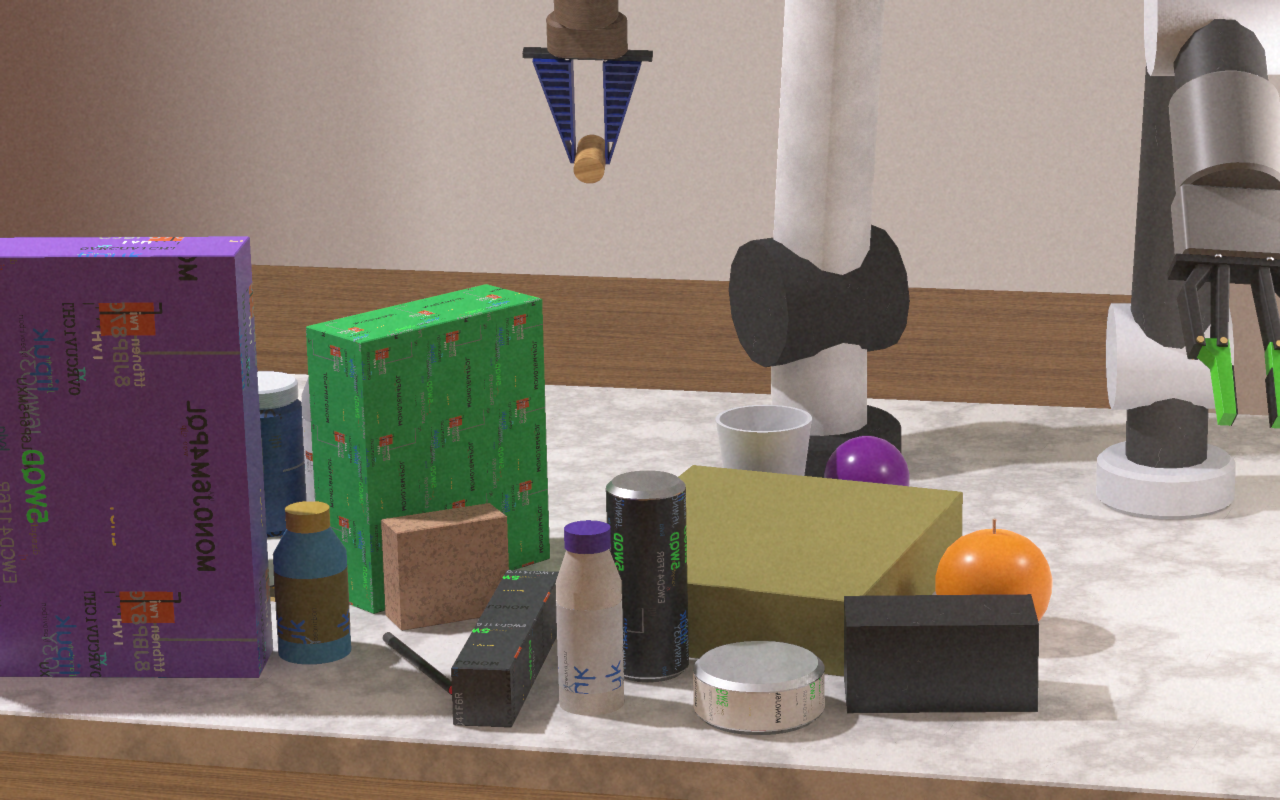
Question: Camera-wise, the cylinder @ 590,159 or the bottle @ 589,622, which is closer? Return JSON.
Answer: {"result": "bottle"}

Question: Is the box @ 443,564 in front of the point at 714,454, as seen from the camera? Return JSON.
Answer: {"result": true}

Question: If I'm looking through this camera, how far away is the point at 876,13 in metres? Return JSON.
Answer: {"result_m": 2.39}

